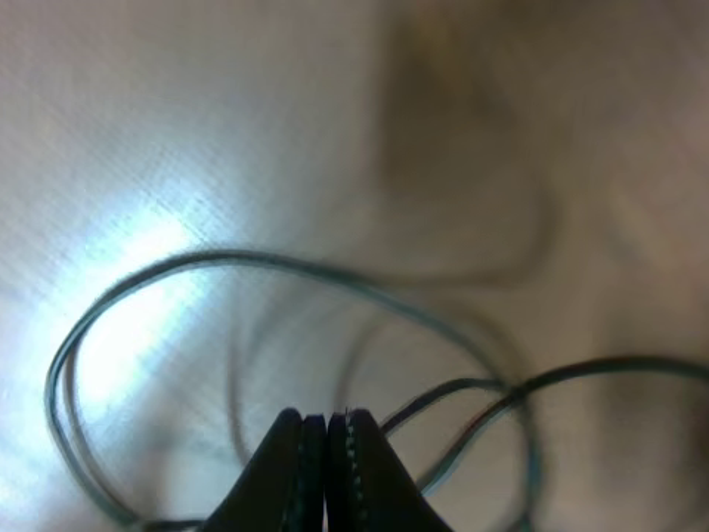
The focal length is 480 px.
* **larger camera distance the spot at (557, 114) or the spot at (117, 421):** the spot at (117, 421)
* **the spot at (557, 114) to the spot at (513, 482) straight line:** 174 mm
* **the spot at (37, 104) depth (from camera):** 167 mm
